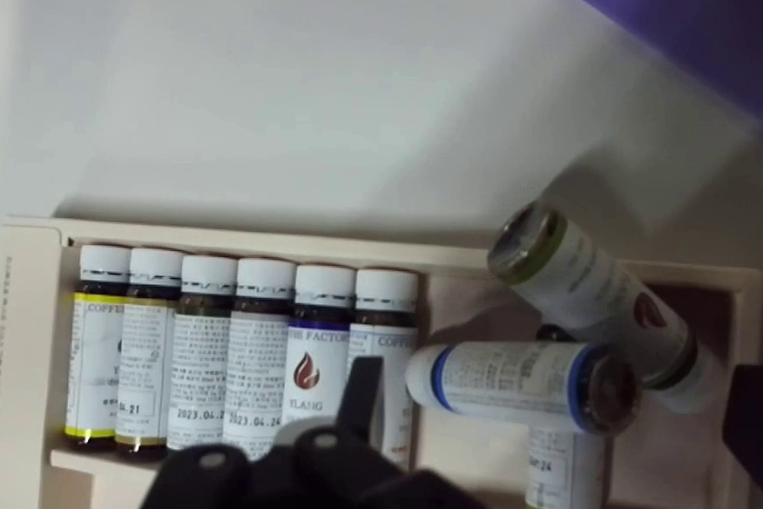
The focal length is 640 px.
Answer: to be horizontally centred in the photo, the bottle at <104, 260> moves right.
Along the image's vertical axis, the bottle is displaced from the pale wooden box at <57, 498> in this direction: up.
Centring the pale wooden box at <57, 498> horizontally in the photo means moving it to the right.
